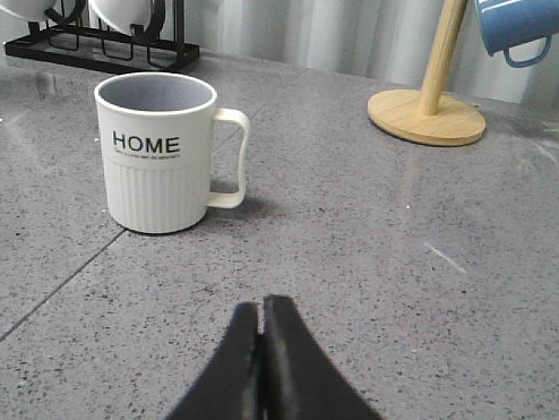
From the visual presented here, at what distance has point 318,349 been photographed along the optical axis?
0.093m

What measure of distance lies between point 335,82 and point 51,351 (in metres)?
0.524

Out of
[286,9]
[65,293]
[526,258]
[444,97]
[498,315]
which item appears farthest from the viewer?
[286,9]

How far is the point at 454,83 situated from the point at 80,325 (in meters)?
0.628

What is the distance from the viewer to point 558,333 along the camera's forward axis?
1.161ft

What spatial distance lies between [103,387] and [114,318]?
50mm

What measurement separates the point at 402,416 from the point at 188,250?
0.576 ft

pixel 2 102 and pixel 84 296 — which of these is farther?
pixel 2 102

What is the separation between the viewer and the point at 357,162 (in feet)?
1.740

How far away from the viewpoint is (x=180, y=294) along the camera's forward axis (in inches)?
13.75

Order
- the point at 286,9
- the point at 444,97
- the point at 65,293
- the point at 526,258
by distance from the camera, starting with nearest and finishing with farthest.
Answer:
the point at 65,293
the point at 526,258
the point at 444,97
the point at 286,9

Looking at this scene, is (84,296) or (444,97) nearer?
(84,296)

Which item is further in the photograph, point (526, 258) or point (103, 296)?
point (526, 258)

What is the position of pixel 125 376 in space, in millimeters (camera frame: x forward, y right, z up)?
(293, -81, -87)

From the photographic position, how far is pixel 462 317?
1.173 ft

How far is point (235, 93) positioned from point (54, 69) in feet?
0.748

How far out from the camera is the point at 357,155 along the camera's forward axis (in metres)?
0.542

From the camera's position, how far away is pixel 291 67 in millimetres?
759

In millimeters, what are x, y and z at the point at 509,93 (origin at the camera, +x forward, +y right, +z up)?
(755, 305, 155)

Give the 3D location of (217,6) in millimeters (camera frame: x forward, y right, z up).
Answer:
(816, -92, 302)

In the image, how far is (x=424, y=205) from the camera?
0.471 metres

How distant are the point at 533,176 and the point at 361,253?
230 mm

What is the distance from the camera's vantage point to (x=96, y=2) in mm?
620
